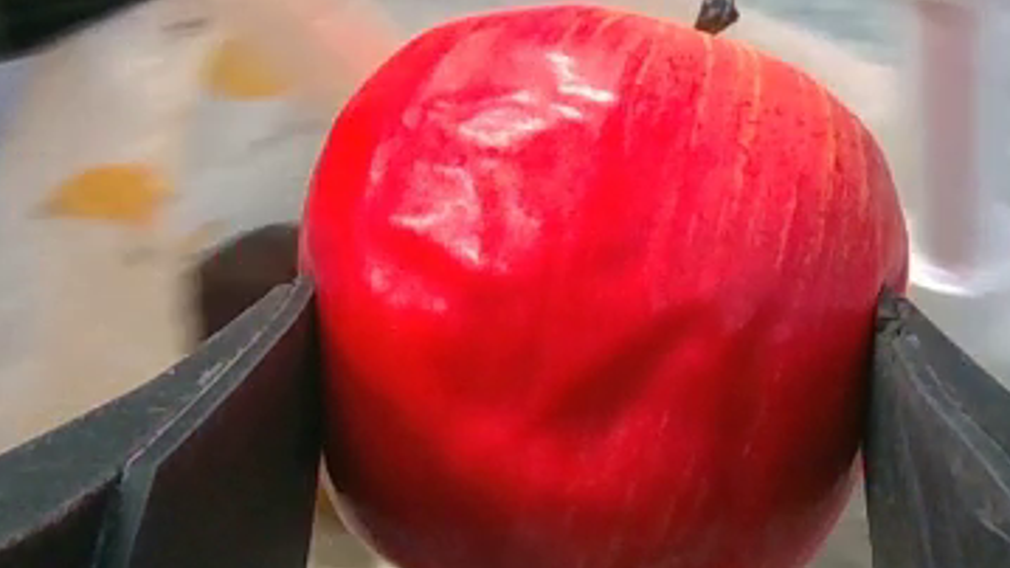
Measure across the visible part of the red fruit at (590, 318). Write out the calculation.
Real size: about 6.0 cm
Edge pixels: (321, 336), (877, 300)
Size in the image = sqrt((877 - 321)^2 + (336 - 300)^2) = 557 px
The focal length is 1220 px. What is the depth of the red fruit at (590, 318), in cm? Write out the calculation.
Depth = focal length * real size / size in the image = 1220 * 6.0 / 557 = 13.1 cm
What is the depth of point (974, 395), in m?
0.11
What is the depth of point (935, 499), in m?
0.10
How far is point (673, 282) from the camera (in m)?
0.12
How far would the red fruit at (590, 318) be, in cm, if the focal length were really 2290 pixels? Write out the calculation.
Depth = focal length * real size / size in the image = 2290 * 6.0 / 557 = 24.7 cm
